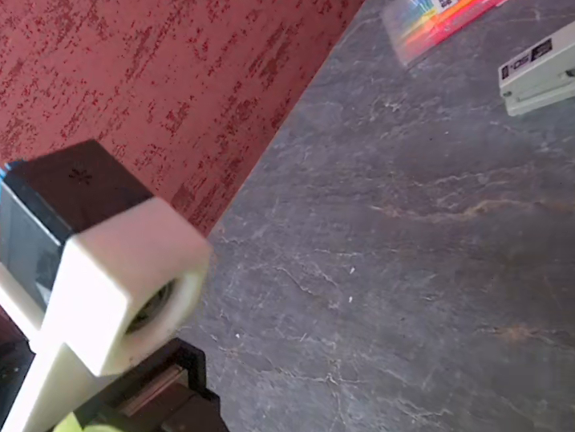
What distance separates the spot at (330,328) from the camera? I need it in centimetres. Digits only.
=> 52.9
Compare the depth of the spot at (424,323) and the spot at (137,417). Which is farther?
=> spot at (424,323)
Determine whether the spot at (528,211) is positioned farther from the camera than the spot at (67,95).
=> no
How far is the spot at (81,429) from me, looking through this camera? I need it in centimetres. Digits only.
=> 14.1
Range to the spot at (505,64)? I need it in centimetres. Digits only.
=> 52.5
